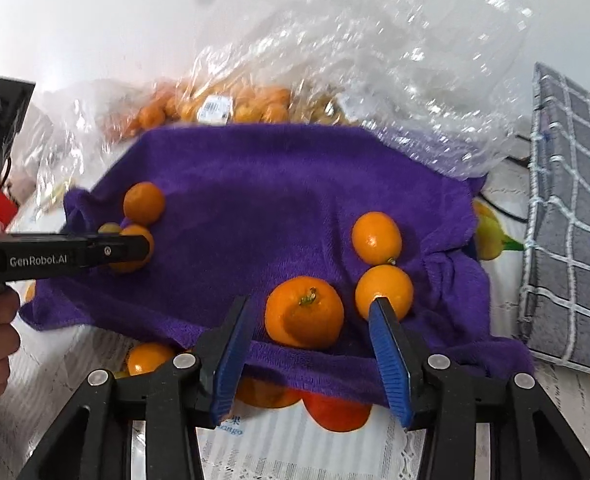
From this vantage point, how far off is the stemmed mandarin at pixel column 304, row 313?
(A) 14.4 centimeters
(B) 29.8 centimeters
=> (A)
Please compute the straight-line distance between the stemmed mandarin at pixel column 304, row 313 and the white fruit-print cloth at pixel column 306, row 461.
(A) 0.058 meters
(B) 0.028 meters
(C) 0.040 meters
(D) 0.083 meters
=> (D)
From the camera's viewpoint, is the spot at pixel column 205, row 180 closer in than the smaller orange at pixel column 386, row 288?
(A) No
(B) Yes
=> (A)
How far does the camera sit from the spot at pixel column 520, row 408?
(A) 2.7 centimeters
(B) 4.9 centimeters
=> (B)
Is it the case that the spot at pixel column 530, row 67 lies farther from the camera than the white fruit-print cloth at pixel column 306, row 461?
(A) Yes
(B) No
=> (A)
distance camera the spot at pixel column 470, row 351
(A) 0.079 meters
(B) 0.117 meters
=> (B)
